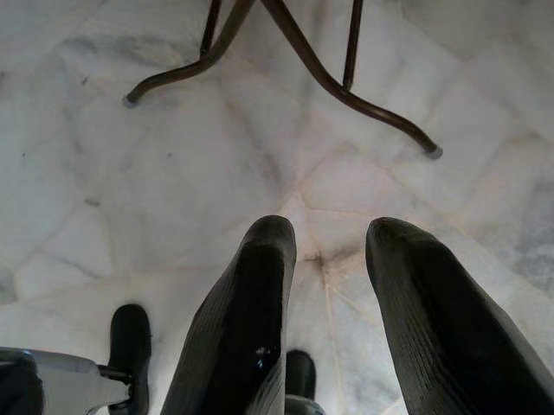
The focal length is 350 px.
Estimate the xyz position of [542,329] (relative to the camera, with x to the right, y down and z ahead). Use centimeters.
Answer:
(46.6, 21.5, 59.3)

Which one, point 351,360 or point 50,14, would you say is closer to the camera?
point 351,360

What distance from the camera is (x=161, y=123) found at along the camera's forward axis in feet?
2.342

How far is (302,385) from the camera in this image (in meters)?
0.565

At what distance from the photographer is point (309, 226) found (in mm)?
653

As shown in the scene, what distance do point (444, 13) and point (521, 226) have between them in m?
0.544

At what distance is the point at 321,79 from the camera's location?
51.4cm

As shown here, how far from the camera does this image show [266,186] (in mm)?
673

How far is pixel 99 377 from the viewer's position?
0.455 metres

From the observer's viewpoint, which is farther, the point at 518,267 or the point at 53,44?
the point at 53,44

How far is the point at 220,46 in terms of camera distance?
51.8 centimetres

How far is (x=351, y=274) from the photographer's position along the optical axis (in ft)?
2.065

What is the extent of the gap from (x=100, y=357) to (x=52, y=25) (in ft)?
2.578

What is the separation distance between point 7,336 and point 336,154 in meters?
0.706

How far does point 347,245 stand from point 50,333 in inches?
22.48

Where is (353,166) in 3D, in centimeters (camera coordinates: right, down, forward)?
(15.5, -7.7, 67.2)

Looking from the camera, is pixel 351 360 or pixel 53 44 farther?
pixel 53 44

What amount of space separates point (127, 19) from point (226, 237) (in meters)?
0.591

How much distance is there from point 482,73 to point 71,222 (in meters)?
0.938

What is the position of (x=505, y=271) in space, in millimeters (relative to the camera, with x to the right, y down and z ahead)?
(418, 120, 618)

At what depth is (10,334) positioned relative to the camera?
0.639m
